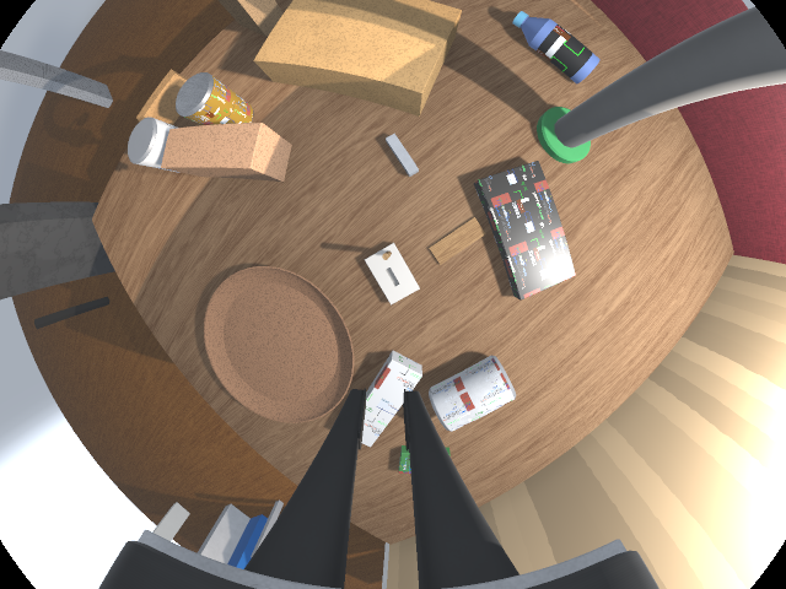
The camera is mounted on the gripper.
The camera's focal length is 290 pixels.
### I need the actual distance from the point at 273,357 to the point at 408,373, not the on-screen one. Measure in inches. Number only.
8.5

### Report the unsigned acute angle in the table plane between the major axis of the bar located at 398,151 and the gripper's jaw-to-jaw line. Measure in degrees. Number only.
57

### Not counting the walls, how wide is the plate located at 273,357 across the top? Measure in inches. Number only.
10.1

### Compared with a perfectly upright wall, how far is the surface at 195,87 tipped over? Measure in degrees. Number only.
90

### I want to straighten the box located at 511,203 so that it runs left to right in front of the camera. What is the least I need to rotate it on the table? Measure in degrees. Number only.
67

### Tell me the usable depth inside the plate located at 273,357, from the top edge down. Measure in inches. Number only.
0.8

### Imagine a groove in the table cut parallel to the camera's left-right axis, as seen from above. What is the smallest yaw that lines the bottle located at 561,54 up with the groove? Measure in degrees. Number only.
36

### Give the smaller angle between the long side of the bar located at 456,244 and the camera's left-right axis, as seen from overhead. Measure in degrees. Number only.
35

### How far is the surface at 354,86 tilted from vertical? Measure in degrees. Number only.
0

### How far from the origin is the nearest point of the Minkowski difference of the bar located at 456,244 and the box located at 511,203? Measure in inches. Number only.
0.4

